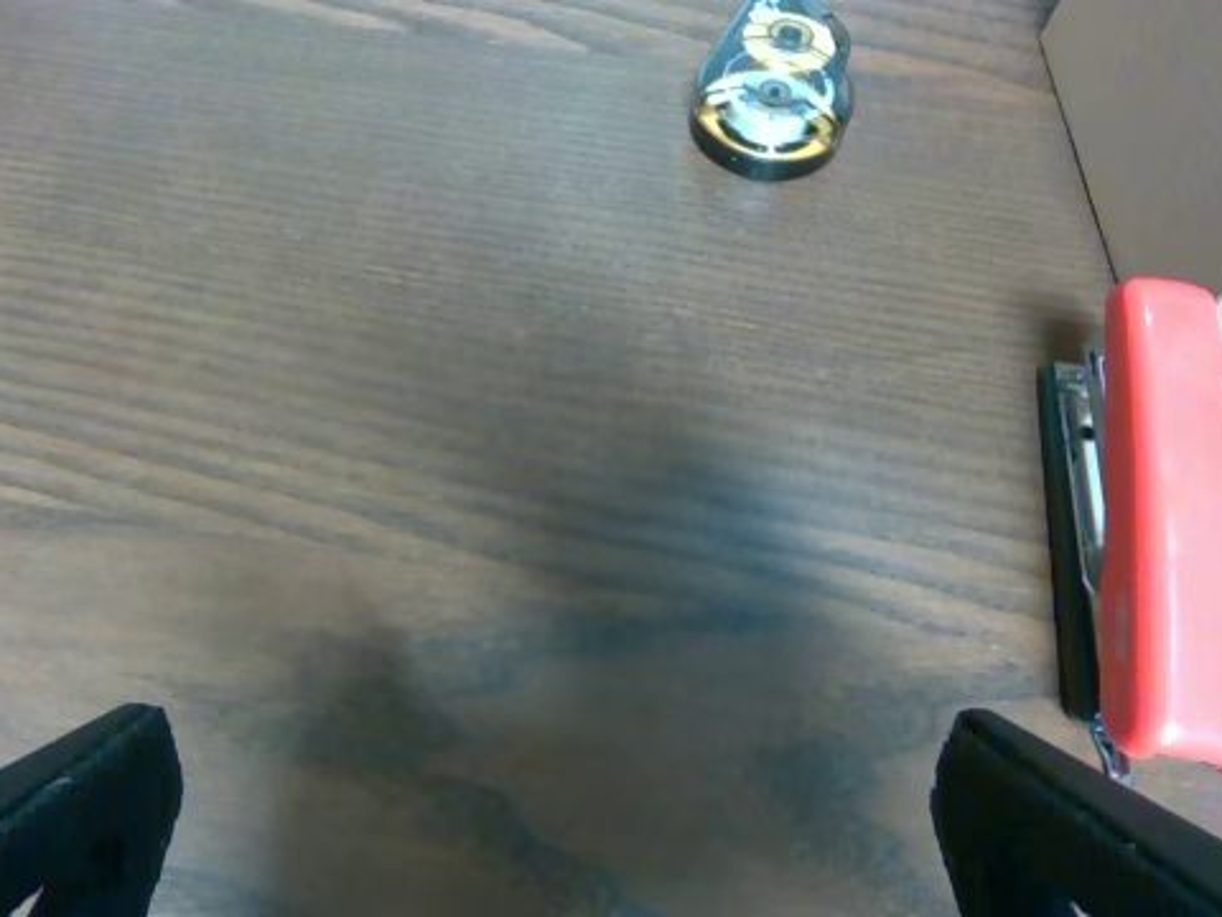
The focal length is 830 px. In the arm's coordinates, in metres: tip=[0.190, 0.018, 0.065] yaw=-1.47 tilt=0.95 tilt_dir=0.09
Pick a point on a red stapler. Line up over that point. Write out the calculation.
Red stapler: at (1141, 436)
Going straight down, the gripper lands at: (535, 814)
Offset right in the picture ≈ 0.120 m
Offset up in the picture ≈ 0.068 m
Picture right, in the arm's axes = (cos(yaw), sin(yaw)) = (cos(-1.47), sin(-1.47)) = (0.101, -0.995)
Picture up, in the arm's axes = (-sin(yaw), cos(yaw)) = (0.995, 0.101)
Move = offset right × picture right + offset up × picture up = 0.120 × (0.101, -0.995) + 0.068 × (0.995, 0.101) = (0.080, -0.113) m
Target = tip + move = (0.190, 0.018) + (0.080, -0.113) = (0.270, -0.095) m
Length of the move = √(0.080² + (-0.113)²) = 0.138 m
Lined up to begin with (within 0.02 m)? 0.138 ≥ 0.02, so no
